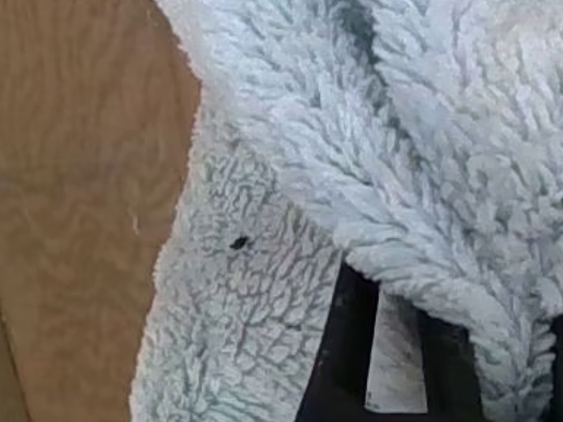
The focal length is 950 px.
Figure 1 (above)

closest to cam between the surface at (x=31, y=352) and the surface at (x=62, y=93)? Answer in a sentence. Weighing the surface at (x=31, y=352) against the surface at (x=62, y=93) for camera distance, the nearer is the surface at (x=62, y=93).
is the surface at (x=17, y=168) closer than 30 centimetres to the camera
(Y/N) N
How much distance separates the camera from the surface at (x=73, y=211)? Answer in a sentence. The surface at (x=73, y=211) appears at a camera distance of 52 centimetres.
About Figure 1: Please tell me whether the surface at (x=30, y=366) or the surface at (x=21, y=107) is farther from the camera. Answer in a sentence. Comparing the surface at (x=30, y=366) with the surface at (x=21, y=107), the object at greater depth is the surface at (x=30, y=366).
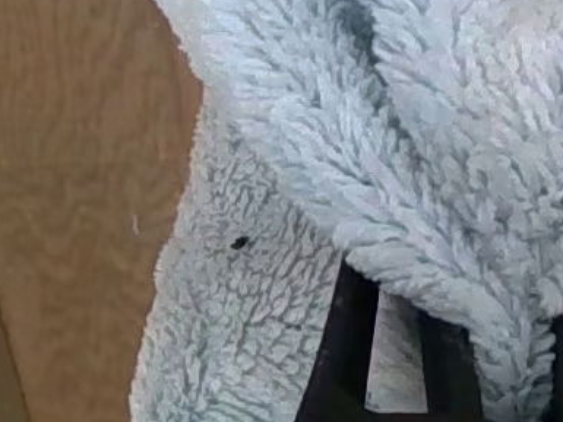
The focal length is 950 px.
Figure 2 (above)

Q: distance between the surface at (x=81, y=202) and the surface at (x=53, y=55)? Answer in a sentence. From the surface at (x=81, y=202) to the surface at (x=53, y=55) it is 8 centimetres.
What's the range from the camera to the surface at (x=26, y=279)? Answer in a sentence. By my estimate, the surface at (x=26, y=279) is 55 centimetres from the camera.
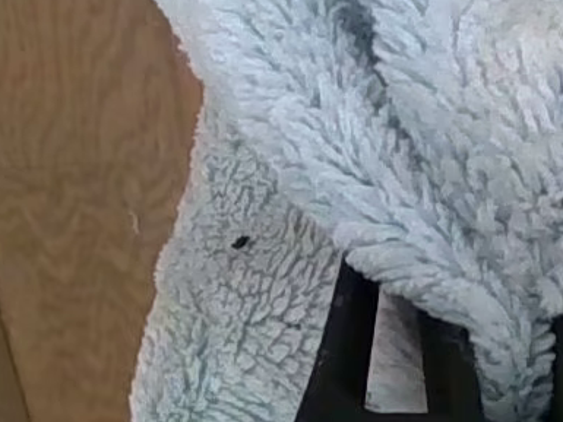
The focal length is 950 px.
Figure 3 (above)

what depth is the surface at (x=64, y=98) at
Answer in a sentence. From the viewpoint of this photo, the surface at (x=64, y=98) is 48 centimetres away.
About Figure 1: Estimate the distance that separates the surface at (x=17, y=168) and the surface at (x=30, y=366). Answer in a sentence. Going straight from the surface at (x=17, y=168) to the surface at (x=30, y=366) covers 13 centimetres.
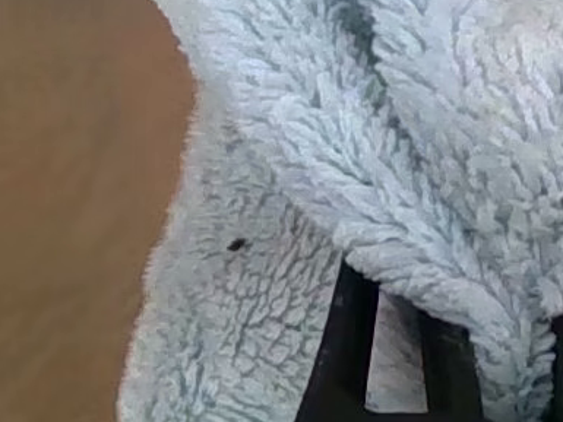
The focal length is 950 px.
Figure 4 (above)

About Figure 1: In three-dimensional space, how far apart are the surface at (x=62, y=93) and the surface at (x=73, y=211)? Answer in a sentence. A string stretched from the surface at (x=62, y=93) to the surface at (x=73, y=211) would measure 7 centimetres.
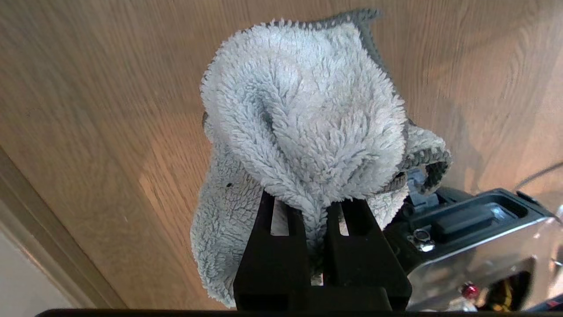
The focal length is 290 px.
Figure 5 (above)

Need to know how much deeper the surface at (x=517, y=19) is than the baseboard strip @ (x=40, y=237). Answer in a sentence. Behind the baseboard strip @ (x=40, y=237), at a greater camera distance, sits the surface at (x=517, y=19), by 10 centimetres.
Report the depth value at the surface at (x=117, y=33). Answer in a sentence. From where the picture was taken, the surface at (x=117, y=33) is about 36 centimetres away.
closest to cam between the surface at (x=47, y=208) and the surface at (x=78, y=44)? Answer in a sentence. Of the surface at (x=47, y=208) and the surface at (x=78, y=44), the camera is closer to the surface at (x=78, y=44).
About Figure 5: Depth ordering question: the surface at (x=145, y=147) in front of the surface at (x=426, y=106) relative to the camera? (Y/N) Y
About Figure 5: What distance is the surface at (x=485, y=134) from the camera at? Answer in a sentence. The camera sees the surface at (x=485, y=134) at a depth of 62 centimetres.
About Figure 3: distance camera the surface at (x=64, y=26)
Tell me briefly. The camera depth at the surface at (x=64, y=26) is 47 centimetres.
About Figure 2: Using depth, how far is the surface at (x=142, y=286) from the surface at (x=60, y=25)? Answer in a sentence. The real-world distance between the surface at (x=142, y=286) and the surface at (x=60, y=25) is approximately 15 centimetres.
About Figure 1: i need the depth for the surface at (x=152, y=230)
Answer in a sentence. Measured from the camera, the surface at (x=152, y=230) is 52 centimetres away.
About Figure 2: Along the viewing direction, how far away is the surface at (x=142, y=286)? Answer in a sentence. Measured from the camera, the surface at (x=142, y=286) is 54 centimetres away.
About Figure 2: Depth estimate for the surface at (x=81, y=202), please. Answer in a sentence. Along the camera's viewing axis, the surface at (x=81, y=202) is 52 centimetres out.
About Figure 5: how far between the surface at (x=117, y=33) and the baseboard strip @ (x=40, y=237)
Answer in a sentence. The actual distance between the surface at (x=117, y=33) and the baseboard strip @ (x=40, y=237) is close to 31 centimetres.
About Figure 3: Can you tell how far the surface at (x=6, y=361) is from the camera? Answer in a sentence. The estimated depth of the surface at (x=6, y=361) from the camera is 57 centimetres.
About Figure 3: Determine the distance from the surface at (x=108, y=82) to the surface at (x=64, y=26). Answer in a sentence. As the crow flies, the surface at (x=108, y=82) to the surface at (x=64, y=26) is 3 centimetres.
